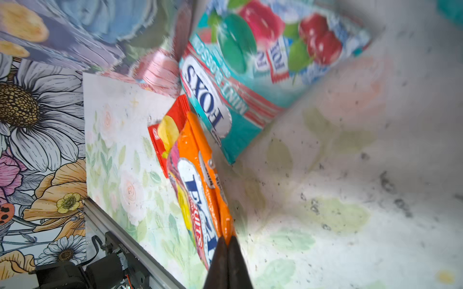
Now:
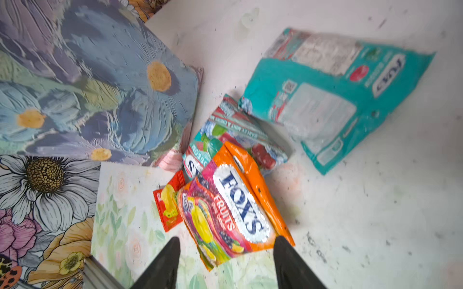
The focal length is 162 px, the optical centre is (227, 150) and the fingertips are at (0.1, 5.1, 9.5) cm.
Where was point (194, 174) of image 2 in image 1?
[193, 88]
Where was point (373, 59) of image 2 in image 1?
out of view
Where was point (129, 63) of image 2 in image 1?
out of view
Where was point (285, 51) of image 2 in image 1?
out of view
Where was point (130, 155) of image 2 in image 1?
[87, 42]
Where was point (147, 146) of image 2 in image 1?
[115, 27]
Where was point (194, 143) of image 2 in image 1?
[197, 33]
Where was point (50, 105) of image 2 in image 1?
out of view
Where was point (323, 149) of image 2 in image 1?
out of view
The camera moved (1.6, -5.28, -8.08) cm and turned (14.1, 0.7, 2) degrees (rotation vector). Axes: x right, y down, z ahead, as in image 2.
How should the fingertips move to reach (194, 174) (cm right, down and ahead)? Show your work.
Match in image 1: (193, 88)
Lens distortion: small, but non-square pixels can throw off triangulation
Estimated depth ~ 27.4 cm
Right of the camera ~ -5.6 cm
Down from the camera ~ 3.8 cm
From the fingertips = (right, down, depth) - fingertips = (-5.6, 3.8, 27.4) - (0.1, 5.1, 9.5) = (-5.7, -1.3, 17.9) cm
Between the fingers? no
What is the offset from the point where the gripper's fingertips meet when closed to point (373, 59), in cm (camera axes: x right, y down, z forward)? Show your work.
Match in image 1: out of view, so can't triangulate
Estimated depth ~ 15.6 cm
Right of the camera ~ 14.1 cm
Down from the camera ~ -8.3 cm
From the fingertips = (right, down, depth) - fingertips = (14.1, -8.3, 15.6) - (0.1, 5.1, 9.5) = (14.0, -13.4, 6.1) cm
Between the fingers? no
